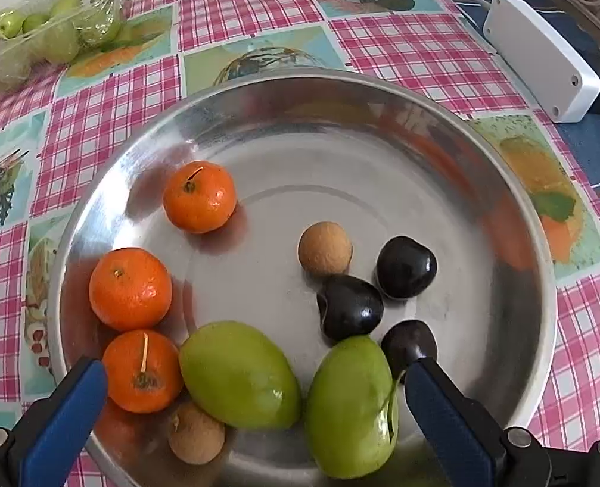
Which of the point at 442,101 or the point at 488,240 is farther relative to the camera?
the point at 442,101

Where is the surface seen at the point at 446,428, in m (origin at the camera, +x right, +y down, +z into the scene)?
(0.039, 0.047, 0.080)

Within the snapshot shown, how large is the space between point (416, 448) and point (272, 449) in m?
0.06

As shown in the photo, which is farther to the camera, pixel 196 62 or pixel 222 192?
pixel 196 62

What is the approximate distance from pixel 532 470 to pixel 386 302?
0.383 feet

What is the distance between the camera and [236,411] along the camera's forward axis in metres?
0.13

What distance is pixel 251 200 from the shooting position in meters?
0.20

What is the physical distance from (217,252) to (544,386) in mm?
168

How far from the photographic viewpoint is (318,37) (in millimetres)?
257

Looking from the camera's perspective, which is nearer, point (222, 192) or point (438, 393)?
point (438, 393)

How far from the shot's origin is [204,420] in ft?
0.43

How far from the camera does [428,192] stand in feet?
0.62

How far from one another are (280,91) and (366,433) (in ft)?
0.58

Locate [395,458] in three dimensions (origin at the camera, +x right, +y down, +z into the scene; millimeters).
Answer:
(44, 92, 135)

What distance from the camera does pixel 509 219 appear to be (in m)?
0.16

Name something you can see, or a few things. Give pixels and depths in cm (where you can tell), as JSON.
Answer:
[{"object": "round metal plate", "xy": [494, 182], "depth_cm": 16.2}, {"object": "checked tablecloth", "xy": [113, 122], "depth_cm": 23.4}, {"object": "white box", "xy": [542, 57]}]

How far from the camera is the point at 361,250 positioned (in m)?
0.18

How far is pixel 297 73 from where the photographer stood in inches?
7.62
